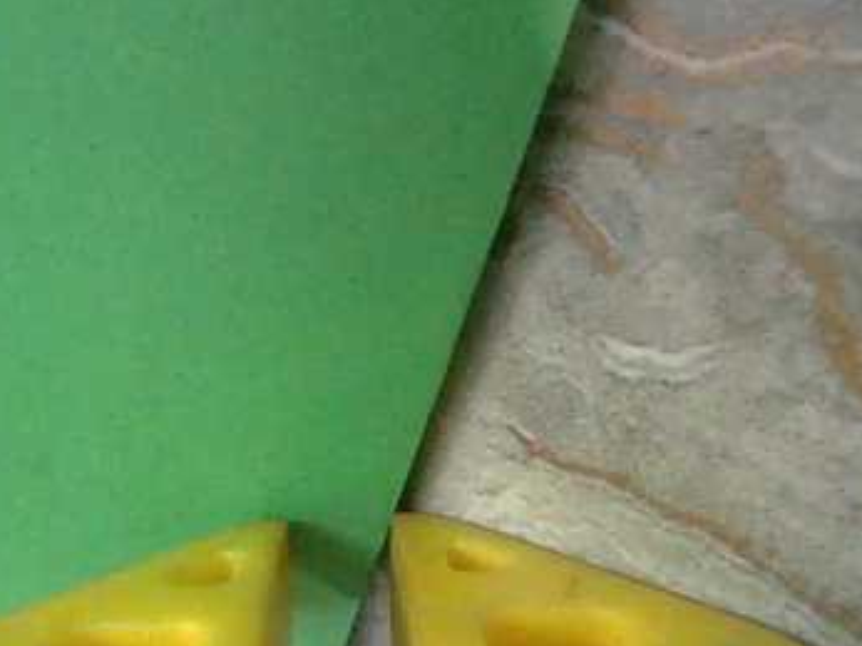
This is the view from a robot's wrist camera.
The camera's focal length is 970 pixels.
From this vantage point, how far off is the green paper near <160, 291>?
8.9 cm

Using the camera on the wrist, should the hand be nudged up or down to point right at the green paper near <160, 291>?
Up

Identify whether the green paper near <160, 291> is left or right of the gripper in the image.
Left

